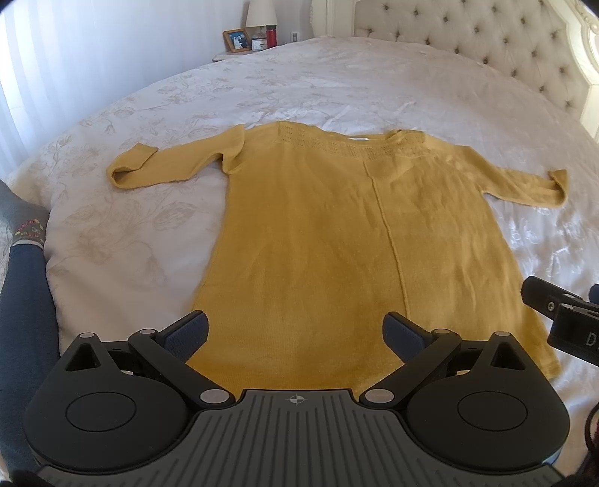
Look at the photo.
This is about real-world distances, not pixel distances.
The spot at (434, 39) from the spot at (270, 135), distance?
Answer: 1.191 metres.
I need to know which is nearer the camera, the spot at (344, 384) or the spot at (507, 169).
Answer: The spot at (344, 384).
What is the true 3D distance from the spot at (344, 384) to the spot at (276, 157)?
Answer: 0.343 metres.
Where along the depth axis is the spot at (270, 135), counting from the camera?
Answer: 0.468 metres.
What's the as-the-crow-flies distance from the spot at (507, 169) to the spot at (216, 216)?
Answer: 0.572 metres.
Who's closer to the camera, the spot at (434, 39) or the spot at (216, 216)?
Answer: The spot at (216, 216).
